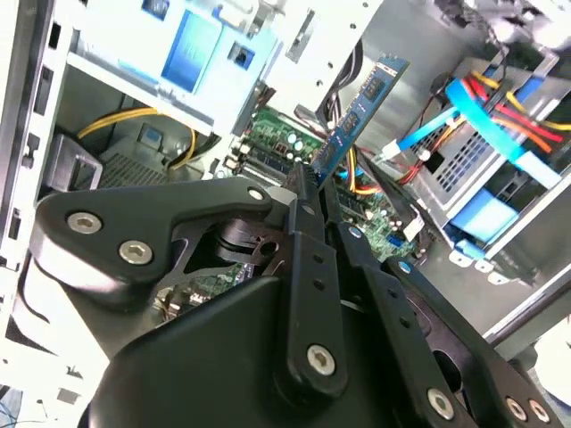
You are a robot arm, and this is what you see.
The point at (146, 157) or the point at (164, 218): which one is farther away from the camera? point at (146, 157)
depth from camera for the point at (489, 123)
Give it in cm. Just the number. 18.2
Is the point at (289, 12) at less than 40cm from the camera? Yep
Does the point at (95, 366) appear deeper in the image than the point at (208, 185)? Nope
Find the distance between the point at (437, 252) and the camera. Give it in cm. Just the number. 37.8
